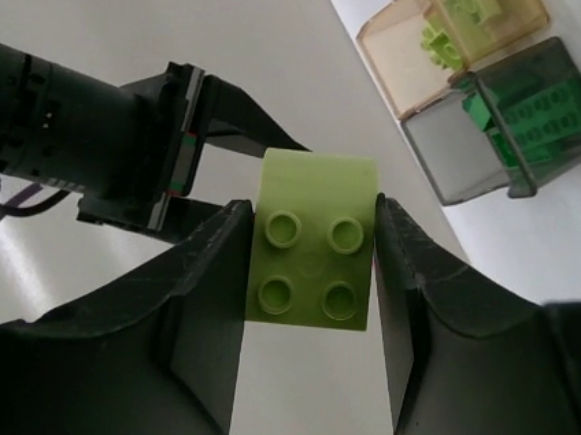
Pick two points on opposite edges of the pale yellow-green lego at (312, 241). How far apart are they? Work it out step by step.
Real size ~ 4.4 cm
Endpoints: (305, 326), (321, 154)
Size in the image = sqrt((321 - 305)**2 + (326 - 154)**2) = 173 px
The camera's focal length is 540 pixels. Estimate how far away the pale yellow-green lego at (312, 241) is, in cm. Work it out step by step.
Depth = focal length * real size / size in the image = 540 * 4.4 / 173 = 13.7 cm
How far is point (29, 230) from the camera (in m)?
0.598
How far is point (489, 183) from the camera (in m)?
0.430
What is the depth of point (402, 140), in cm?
67.7
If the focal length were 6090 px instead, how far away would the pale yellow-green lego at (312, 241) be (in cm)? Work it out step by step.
Depth = focal length * real size / size in the image = 6090 * 4.4 / 173 = 154.9 cm
